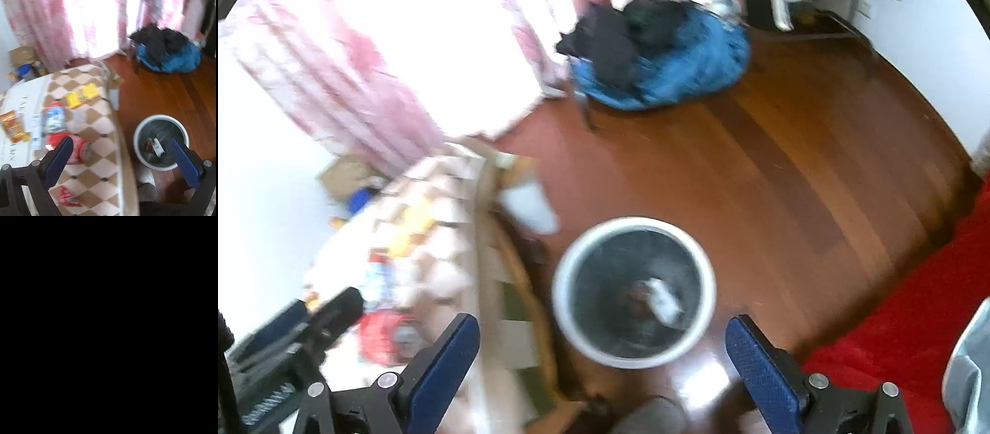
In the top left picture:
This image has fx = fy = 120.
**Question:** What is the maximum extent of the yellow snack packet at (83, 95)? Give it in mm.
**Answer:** 118

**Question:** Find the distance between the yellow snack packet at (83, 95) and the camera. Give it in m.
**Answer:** 0.384

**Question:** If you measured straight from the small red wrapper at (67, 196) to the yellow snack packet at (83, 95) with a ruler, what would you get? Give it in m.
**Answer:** 0.313

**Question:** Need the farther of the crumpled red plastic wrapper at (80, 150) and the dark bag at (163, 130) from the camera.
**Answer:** dark bag

